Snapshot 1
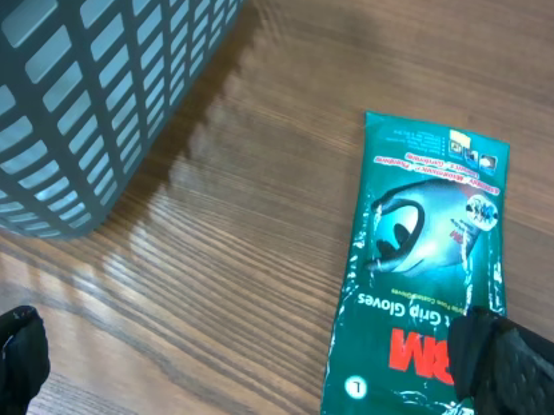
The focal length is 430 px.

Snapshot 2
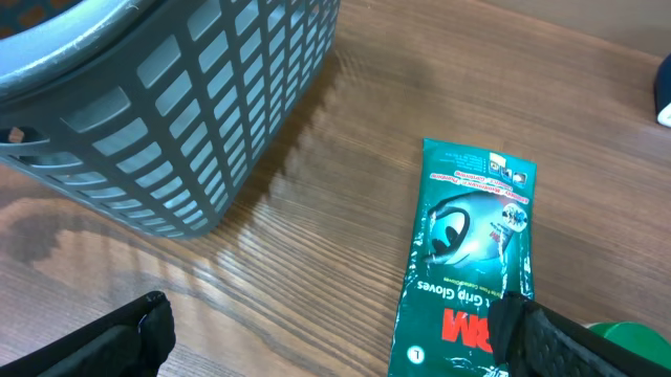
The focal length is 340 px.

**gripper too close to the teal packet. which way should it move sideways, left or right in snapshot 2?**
left

